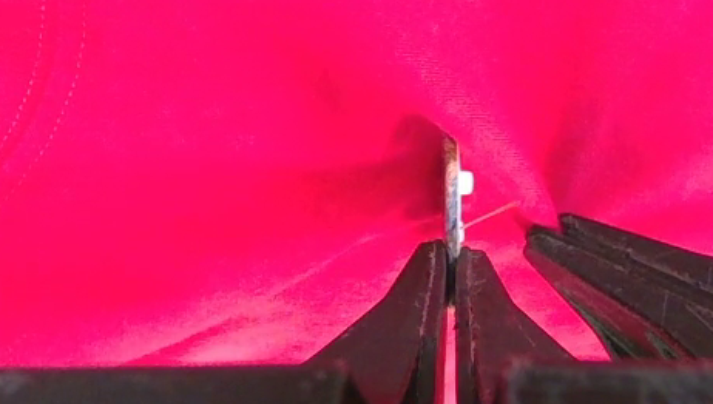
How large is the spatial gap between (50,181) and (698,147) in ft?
0.545

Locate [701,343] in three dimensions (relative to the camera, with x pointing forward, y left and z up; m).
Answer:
(0.121, -0.067, -0.028)

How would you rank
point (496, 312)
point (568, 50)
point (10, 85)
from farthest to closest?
point (568, 50), point (10, 85), point (496, 312)

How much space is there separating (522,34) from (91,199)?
4.18 inches

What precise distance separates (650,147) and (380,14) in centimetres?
8.8

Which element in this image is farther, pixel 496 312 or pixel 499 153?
pixel 499 153

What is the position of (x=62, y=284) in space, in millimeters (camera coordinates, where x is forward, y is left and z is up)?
(164, 66, -19)

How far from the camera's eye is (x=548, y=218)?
17.7 centimetres

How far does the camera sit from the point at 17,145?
148mm

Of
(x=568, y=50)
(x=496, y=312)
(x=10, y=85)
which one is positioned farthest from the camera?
(x=568, y=50)

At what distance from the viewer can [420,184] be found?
17.1cm

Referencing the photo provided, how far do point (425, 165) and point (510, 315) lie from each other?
0.075 meters

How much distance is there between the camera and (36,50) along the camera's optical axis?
142mm

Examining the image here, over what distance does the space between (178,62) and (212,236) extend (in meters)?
0.043

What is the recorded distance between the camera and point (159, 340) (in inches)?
6.90

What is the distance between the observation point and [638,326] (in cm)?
13.9

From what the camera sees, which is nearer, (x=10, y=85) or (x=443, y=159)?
(x=10, y=85)

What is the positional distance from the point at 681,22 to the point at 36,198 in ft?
0.532

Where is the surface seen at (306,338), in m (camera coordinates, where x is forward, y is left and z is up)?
(0.184, 0.012, -0.036)

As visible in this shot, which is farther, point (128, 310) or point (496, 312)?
point (128, 310)

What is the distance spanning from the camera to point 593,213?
18.6 cm

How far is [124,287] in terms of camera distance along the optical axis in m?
0.167

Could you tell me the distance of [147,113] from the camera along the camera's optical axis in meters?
0.150
